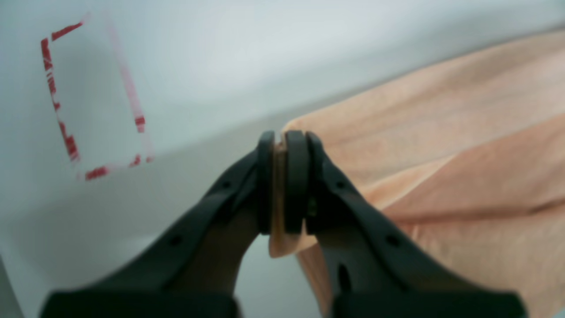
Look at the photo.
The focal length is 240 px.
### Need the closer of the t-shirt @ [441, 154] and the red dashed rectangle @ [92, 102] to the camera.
The t-shirt.

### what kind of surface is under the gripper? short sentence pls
It's a plain, pale, smooth surface with some worn tape or paint marks on it.

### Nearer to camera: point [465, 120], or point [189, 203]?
Point [465, 120] sits closer.

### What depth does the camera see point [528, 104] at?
Somewhere near 17.9 cm.

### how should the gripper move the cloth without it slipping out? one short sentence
Keep the pinched fold firmly closed between the fingers and lift slowly.

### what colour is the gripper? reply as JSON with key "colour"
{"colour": "black"}

